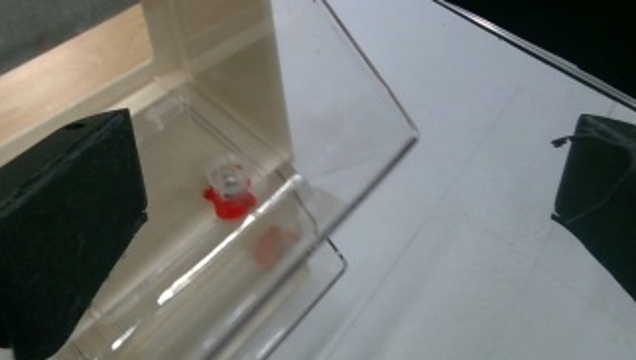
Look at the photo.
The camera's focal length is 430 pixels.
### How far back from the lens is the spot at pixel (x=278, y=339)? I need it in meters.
0.300

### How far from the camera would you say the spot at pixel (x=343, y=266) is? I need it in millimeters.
332

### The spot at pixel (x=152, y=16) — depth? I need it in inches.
8.4

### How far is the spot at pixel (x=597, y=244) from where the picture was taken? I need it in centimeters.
7.9

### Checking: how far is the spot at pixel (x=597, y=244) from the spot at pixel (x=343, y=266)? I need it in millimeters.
261

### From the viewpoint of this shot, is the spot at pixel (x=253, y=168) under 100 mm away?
No

